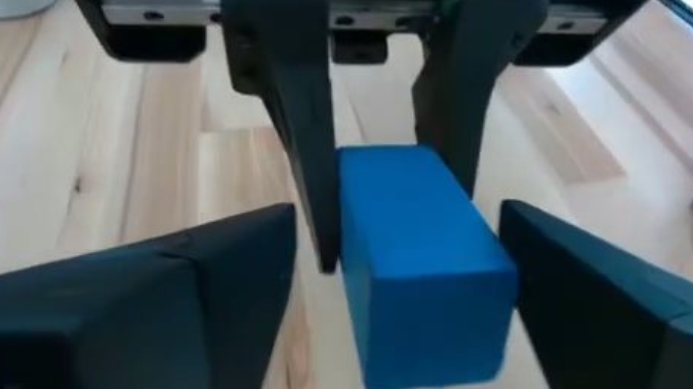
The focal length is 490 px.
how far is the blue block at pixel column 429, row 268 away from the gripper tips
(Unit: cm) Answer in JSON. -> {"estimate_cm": 1.8}
